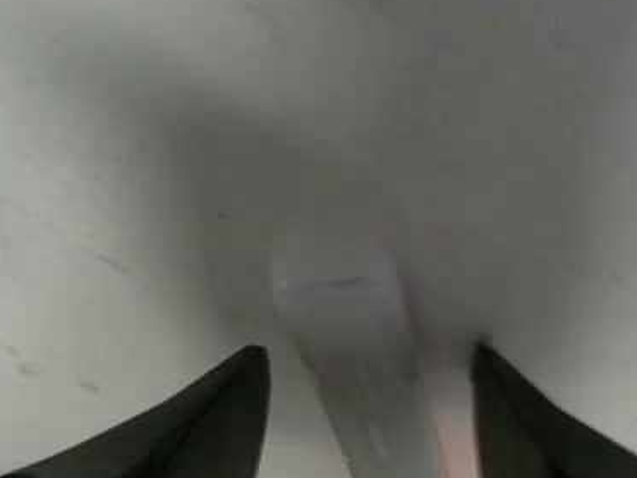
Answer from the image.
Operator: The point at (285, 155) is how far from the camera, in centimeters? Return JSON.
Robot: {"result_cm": 11.4}
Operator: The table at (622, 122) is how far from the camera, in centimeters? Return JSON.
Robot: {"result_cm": 9.8}
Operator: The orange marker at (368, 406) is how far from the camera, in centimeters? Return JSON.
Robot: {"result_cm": 14.3}
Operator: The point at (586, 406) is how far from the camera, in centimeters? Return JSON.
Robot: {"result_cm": 14.9}
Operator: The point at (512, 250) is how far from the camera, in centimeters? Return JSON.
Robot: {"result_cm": 11.9}
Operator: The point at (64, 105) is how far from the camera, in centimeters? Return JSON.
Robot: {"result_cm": 11.6}
